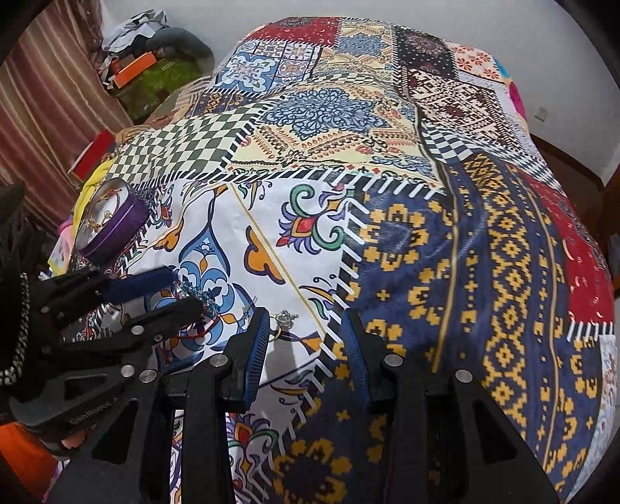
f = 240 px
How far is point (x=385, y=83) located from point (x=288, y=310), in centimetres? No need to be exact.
About 42 centimetres, straight-line.
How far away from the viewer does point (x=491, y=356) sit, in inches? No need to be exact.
Roughly 3 inches from the viewpoint.
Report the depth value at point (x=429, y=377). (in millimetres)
I'd say 68 millimetres.
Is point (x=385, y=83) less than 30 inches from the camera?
yes
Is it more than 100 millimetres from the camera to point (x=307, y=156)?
yes
